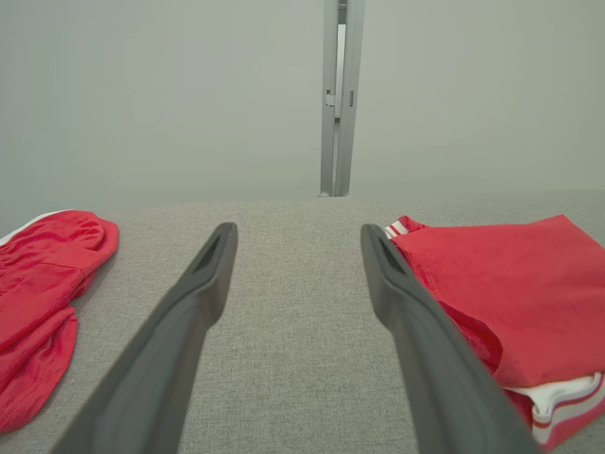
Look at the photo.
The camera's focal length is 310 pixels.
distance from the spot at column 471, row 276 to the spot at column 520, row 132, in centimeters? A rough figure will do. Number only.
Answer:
75
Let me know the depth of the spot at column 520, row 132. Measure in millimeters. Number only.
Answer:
816
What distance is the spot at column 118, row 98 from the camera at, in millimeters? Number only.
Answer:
675
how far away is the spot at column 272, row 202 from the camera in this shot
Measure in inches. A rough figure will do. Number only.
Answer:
19
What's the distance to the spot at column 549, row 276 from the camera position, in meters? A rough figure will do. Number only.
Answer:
0.27
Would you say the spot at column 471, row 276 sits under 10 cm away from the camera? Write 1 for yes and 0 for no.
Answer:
0
